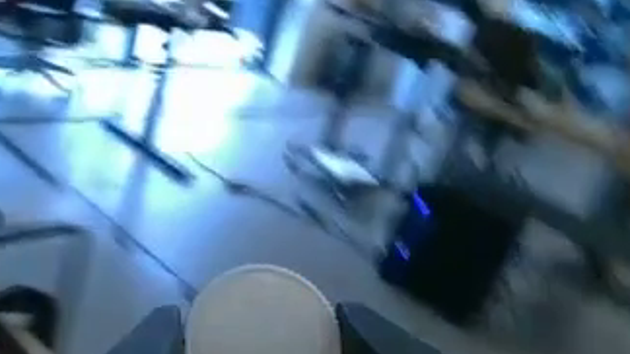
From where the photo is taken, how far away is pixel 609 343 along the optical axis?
314.3 centimetres

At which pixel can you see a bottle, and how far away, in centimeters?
(259,345), 10.0 centimeters

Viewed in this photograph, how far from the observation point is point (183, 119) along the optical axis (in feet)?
13.586

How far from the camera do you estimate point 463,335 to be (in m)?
2.744

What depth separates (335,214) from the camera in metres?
3.563

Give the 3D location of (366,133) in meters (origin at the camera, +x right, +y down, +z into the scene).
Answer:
(0.348, -0.310, 4.735)

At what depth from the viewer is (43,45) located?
12.288ft

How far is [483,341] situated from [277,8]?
2.991 meters

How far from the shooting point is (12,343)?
0.504 m

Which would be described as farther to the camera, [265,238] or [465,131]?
[465,131]

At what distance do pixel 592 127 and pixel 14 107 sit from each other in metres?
2.926

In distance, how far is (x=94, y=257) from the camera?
234.4 centimetres

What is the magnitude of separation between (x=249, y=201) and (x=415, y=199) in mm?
861

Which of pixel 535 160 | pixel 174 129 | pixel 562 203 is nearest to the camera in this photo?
pixel 562 203

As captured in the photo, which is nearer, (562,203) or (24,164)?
(24,164)

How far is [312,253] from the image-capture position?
3.029m

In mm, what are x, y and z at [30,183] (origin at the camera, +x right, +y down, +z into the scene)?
(-1286, 25, 2689)

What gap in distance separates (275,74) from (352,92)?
61.2 cm
